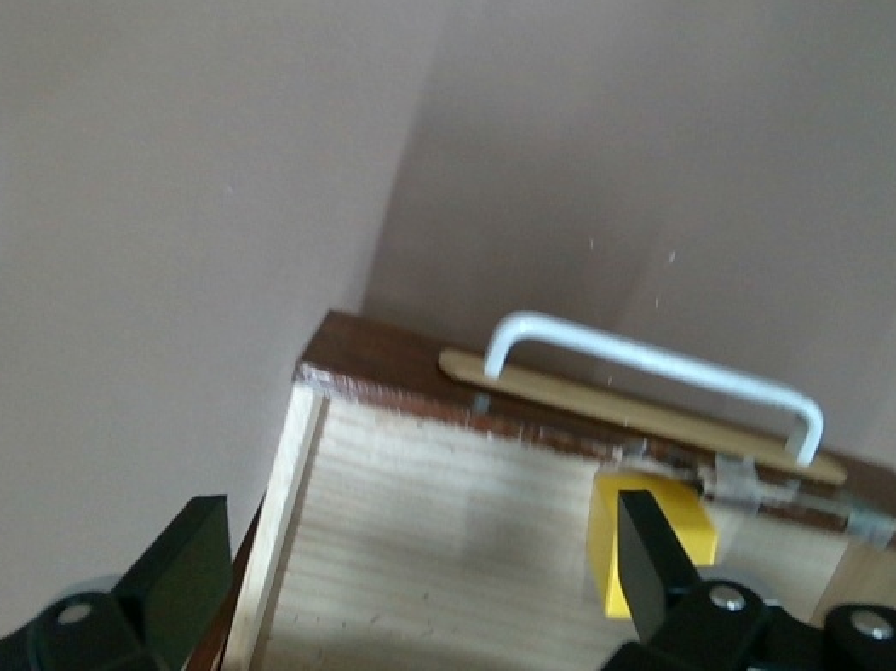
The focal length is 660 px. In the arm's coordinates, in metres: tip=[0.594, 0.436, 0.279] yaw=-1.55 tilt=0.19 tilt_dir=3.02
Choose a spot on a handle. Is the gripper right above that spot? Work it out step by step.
Handle: pixel (653, 365)
Spot straight below the gripper: (459, 229)
Offset right in the picture ≈ 0.093 m
Offset up in the picture ≈ -0.030 m
Picture right, in the arm's axes = (cos(yaw), sin(yaw)) = (cos(-1.55), sin(-1.55)) = (0.021, -1.000)
Picture up, in the arm's axes = (-sin(yaw), cos(yaw)) = (1.000, 0.021)
Move = offset right × picture right + offset up × picture up = 0.093 × (0.021, -1.000) + (-0.030) × (1.000, 0.021) = (-0.028, -0.094) m
Target = tip + move = (0.594, 0.436) + (-0.028, -0.094) = (0.566, 0.342) m
Distance to move = √((-0.028)² + (-0.094)²) = 0.098 m
Lined up (within 0.02 m)? 0.098 ≥ 0.02, so no
